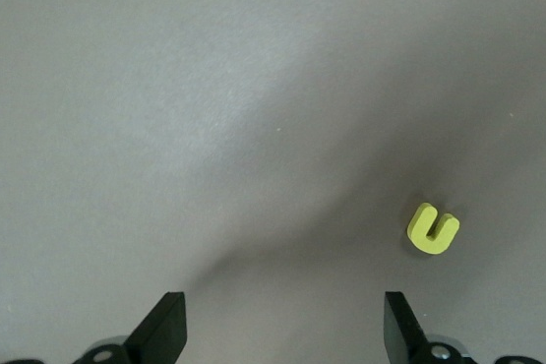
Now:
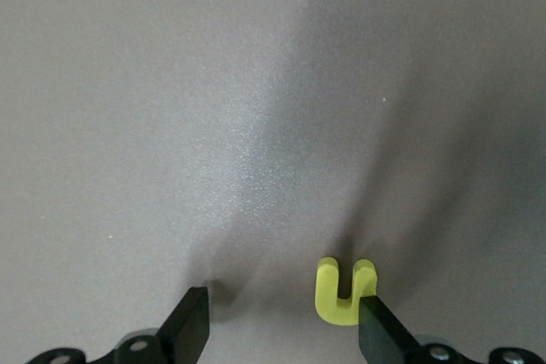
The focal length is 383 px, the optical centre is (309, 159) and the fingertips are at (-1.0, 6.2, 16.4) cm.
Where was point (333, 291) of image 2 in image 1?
[427, 226]
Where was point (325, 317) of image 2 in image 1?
[415, 241]
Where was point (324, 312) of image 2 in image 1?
[416, 238]
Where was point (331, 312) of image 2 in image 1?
[420, 239]
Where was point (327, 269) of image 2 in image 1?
[430, 209]
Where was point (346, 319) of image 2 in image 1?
[428, 248]
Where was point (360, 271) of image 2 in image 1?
[451, 219]
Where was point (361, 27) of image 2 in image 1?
[524, 69]
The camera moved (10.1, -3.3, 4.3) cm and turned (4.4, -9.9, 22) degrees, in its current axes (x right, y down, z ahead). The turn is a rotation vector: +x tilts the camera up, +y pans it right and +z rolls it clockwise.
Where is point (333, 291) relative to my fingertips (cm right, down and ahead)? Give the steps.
Same point in image 1: (427, 226)
Lens distortion: small
Without the rotation = (427, 226) rotated by (-4.4, 9.9, -22) degrees = (529, 195)
Parallax in x = 529 − 333 = 196 px
Pixels from centre = 529 − 309 = 220 px
Depth = (focal length × move right − pixels from centre × move ahead) ÷ parallax = (383 × 10.1 − 220 × 4.3) ÷ 196 = (3868.3 − 946) ÷ 196 = 2922.3 ÷ 196 = 14.9 cm
Right of the camera = (x − centre x) × depth ÷ focal length = (333 − 309) × 14.9 ÷ 383 = 0.9 cm
Down from the camera = (y − centre y) × depth ÷ focal length = (291 − 159) × 14.9 ÷ 383 = 5.1 cm
Offset = (right, down, depth) − fingertips = (0.9, 5.1, 14.9) − (-1.0, 6.2, 16.4) = (1.9, -1.1, -1.5) cm
If I closed now, would that point be between the fingertips? maybe
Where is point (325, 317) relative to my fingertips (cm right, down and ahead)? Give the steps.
Same point in image 1: (415, 241)
Lens distortion: small
Without the rotation = (415, 241) rotated by (-4.4, 9.9, -22) degrees = (523, 215)
Parallax in x = 523 − 325 = 198 px
Pixels from centre = 523 − 309 = 214 px
Depth = (focal length × move right − pixels from centre × move ahead) ÷ parallax = (383 × 10.1 − 214 × 4.3) ÷ 198 = (3868.3 − 920.2) ÷ 198 = 2948.1 ÷ 198 = 14.9 cm
Right of the camera = (x − centre x) × depth ÷ focal length = (325 − 309) × 14.9 ÷ 383 = 0.6 cm
Down from the camera = (y − centre y) × depth ÷ focal length = (317 − 159) × 14.9 ÷ 383 = 6.1 cm
Offset = (right, down, depth) − fingertips = (0.6, 6.1, 14.9) − (-1.0, 6.2, 16.4) = (1.6, -0.1, -1.5) cm
If I closed now, would that point be between the fingertips? yes
